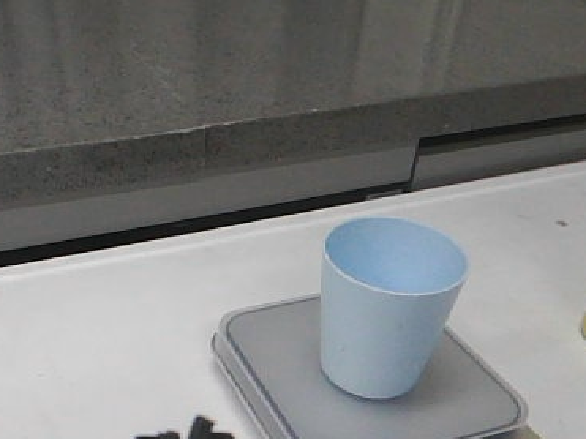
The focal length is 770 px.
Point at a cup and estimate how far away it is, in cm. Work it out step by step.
Pixel: (392, 277)
Edge pixels: (384, 398), (398, 218)
Size in pixels = √((398 − 384)² + (398 − 218)²) = 181 px
True size ≈ 10.0 cm
Distance = focal length × true size ÷ size in pixels = 770 × 10.0 ÷ 181 = 42.5 cm
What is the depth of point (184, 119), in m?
0.598
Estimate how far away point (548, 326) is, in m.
0.554
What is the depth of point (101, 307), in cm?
56.4
